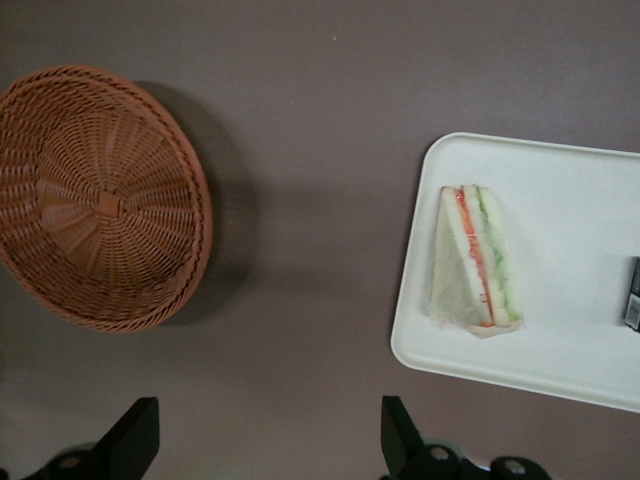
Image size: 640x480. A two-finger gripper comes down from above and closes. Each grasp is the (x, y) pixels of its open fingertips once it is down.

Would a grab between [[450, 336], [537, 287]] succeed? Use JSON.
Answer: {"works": true}

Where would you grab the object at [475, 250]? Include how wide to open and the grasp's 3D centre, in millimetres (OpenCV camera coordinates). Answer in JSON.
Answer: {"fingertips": [[466, 344], [520, 273]], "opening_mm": 80, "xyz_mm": [151, 58, 343]}

